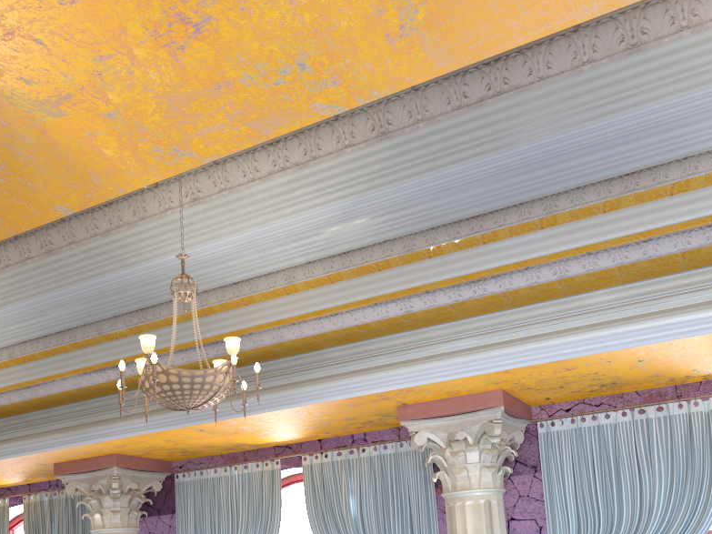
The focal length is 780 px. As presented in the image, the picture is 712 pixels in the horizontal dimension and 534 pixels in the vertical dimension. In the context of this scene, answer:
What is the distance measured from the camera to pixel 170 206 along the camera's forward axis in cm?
673

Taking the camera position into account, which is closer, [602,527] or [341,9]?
[341,9]

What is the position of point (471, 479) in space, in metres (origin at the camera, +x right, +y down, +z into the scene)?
(1.11, 2.00, 7.25)

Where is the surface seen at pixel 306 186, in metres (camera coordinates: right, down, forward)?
(-0.38, -0.58, 6.27)

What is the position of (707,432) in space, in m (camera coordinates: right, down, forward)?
(3.26, 1.51, 7.18)

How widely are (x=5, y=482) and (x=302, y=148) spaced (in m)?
7.62

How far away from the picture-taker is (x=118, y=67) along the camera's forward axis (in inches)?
101

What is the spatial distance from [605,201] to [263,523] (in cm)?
545

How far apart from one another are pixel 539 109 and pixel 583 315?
173cm

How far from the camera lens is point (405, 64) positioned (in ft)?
8.73

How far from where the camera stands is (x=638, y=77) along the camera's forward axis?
5331 millimetres

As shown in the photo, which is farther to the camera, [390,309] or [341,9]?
[390,309]

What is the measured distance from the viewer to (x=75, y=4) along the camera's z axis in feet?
7.54

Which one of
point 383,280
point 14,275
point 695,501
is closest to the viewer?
point 383,280

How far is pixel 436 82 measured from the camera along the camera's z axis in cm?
575

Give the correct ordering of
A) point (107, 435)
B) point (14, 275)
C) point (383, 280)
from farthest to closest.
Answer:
point (107, 435) > point (14, 275) > point (383, 280)

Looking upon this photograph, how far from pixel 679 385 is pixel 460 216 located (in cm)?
302

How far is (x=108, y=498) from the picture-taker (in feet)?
30.2

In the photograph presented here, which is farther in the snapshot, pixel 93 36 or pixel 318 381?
pixel 318 381

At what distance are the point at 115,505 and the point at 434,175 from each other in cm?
594

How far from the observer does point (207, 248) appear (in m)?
6.80

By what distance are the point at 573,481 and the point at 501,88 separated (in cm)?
391

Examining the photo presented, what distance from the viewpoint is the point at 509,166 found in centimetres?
588
